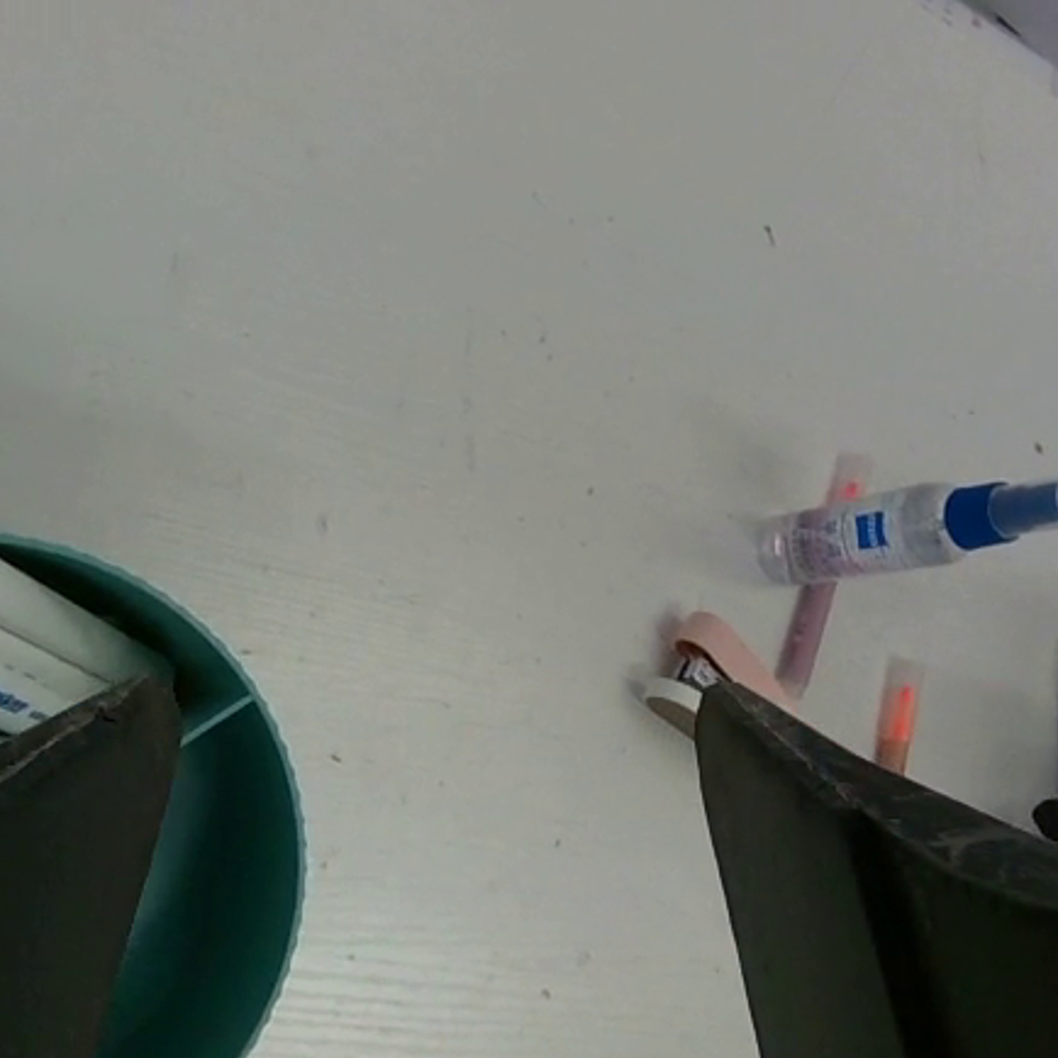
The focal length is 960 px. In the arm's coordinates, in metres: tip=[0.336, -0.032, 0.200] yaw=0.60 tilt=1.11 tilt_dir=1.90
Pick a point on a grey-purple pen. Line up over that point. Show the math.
Grey-purple pen: at (813, 627)
Where the gripper would land: (270, 717)
Offset right in the picture ≈ 0.262 m
Offset up in the picture ≈ 0.045 m
Picture right, in the arm's axes = (cos(yaw), sin(yaw)) = (cos(0.60), sin(0.60)) = (0.825, 0.565)
Picture up, in the arm's axes = (-sin(yaw), cos(yaw)) = (-0.565, 0.825)
Move = offset right · picture right + offset up · picture up = 0.262 · (0.825, 0.565) + 0.045 · (-0.565, 0.825) = (0.191, 0.185) m
Target = tip + move = (0.336, -0.032) + (0.191, 0.185) = (0.527, 0.153) m
Length of the move = √(0.191² + 0.185²) = 0.266 m
Already lined up (within 0.02 m)? 0.266 ≥ 0.02, so no
